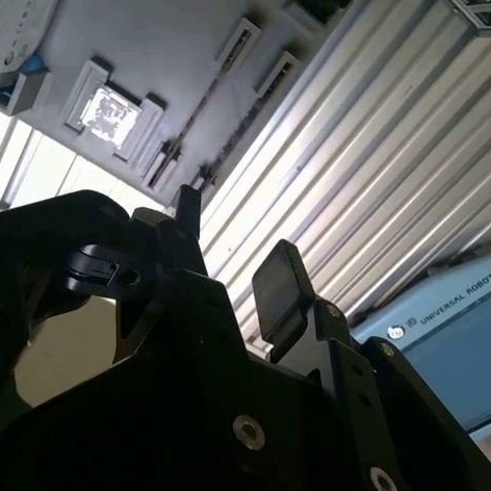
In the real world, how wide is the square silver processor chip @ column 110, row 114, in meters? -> Looks like 0.038 meters.
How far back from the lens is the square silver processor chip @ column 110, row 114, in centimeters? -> About 31.1 centimeters.
